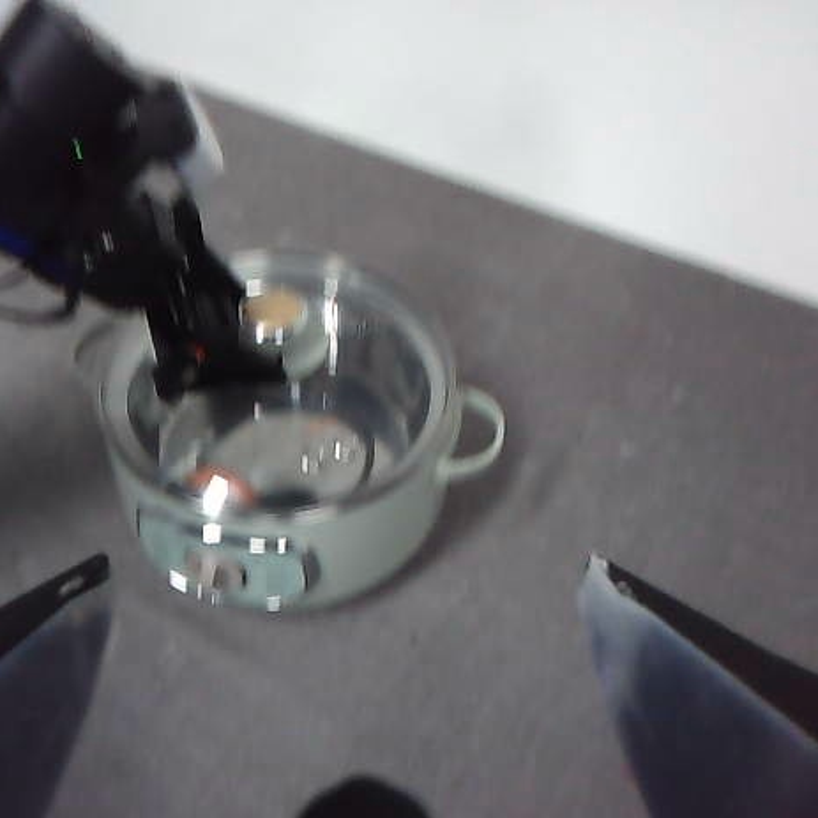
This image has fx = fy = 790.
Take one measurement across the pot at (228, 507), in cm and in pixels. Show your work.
Actual span ~ 24.4 cm
Opposite edges: (127, 514), (447, 344)
Apparent span = sqrt((447 - 127)**2 + (514 - 344)**2) = 362 px
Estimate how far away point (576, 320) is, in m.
0.766
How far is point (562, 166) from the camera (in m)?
0.844
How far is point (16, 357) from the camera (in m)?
0.719
